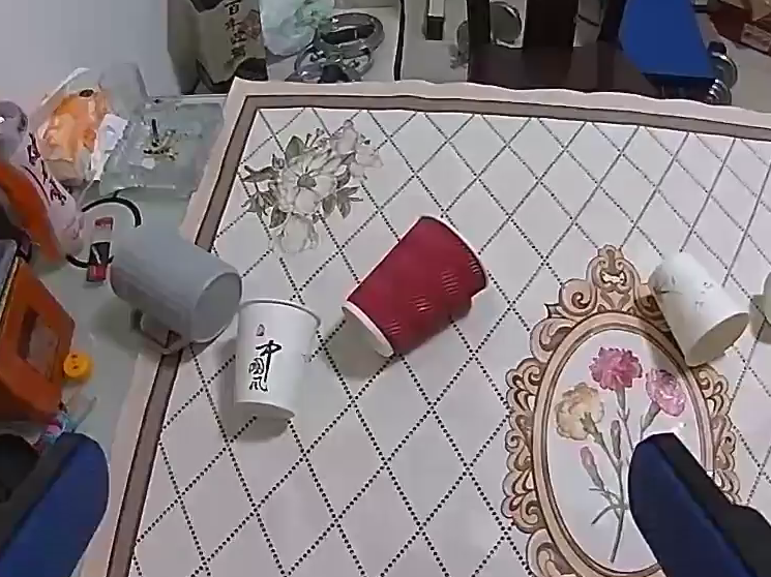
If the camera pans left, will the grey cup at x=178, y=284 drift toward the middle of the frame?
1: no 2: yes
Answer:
2
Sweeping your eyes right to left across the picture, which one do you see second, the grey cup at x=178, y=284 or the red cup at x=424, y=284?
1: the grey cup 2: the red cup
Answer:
1
